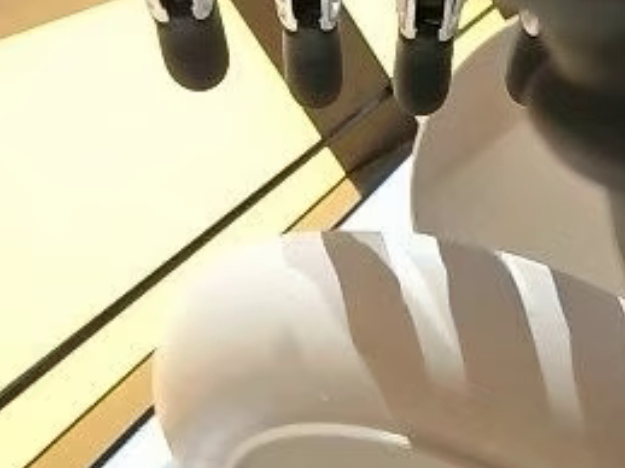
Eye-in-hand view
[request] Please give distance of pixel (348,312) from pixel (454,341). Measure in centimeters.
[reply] My estimate is 2.8 centimeters.
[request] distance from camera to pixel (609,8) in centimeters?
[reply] 5.5 centimeters.
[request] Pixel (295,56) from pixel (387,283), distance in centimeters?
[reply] About 5.9 centimeters, straight-line.
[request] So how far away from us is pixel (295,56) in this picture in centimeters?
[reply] The depth is 17.8 centimeters.
